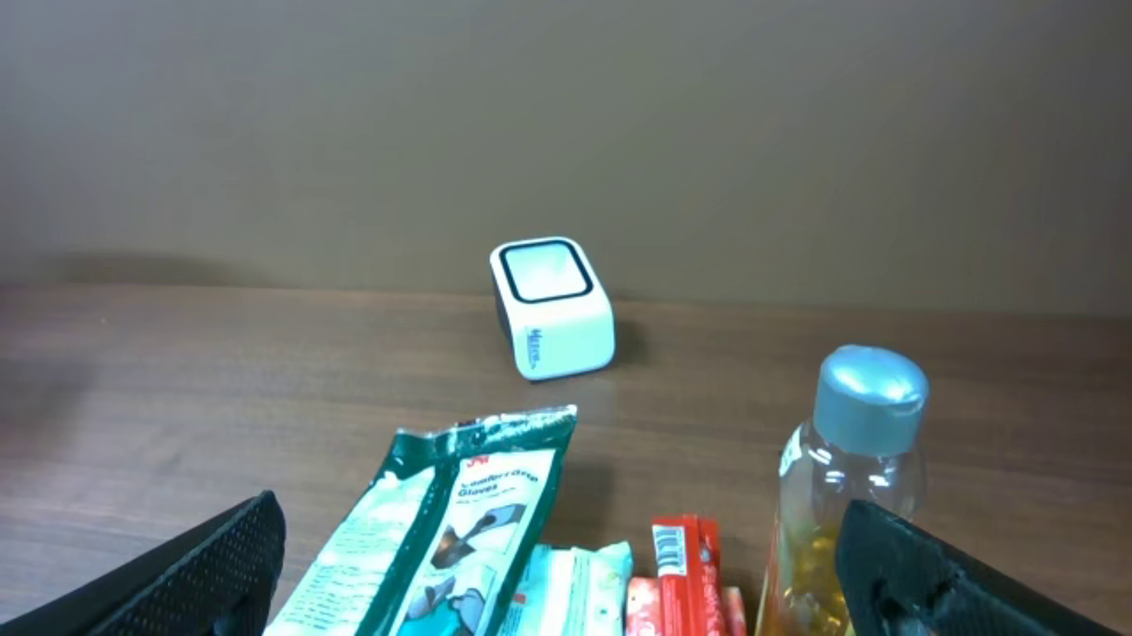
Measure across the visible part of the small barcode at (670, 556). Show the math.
Physical span ≈ 2.4 cm
Edge pixels: (668, 527), (672, 575)
Apparent span = sqrt((672 - 668)^2 + (575 - 527)^2) = 48 px
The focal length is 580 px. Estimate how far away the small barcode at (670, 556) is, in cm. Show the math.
Depth = focal length * physical span / apparent span = 580 * 2.4 / 48 = 29.0 cm
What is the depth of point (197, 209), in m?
0.696
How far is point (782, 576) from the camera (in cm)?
20.7
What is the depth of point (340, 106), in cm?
60.2
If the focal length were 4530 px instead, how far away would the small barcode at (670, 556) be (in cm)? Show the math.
Depth = focal length * physical span / apparent span = 4530 * 2.4 / 48 = 226.5 cm
